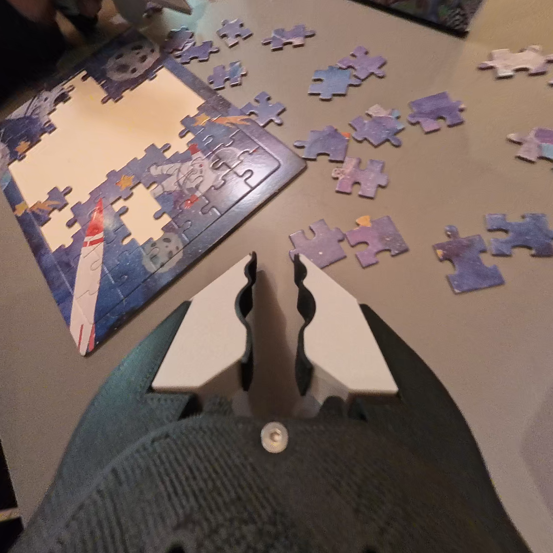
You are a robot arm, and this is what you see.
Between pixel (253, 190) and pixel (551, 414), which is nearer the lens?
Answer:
Pixel (551, 414).
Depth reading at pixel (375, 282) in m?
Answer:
Around 0.146 m.
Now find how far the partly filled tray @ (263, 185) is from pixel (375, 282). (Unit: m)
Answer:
Around 0.110 m.
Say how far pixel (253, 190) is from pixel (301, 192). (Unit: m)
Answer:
Around 0.037 m.
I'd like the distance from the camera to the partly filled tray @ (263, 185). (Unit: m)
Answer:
Around 0.180 m.
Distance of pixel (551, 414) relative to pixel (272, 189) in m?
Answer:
Around 0.203 m.
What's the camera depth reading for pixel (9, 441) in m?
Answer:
Around 0.155 m.
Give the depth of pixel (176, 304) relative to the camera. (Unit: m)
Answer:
Around 0.164 m.
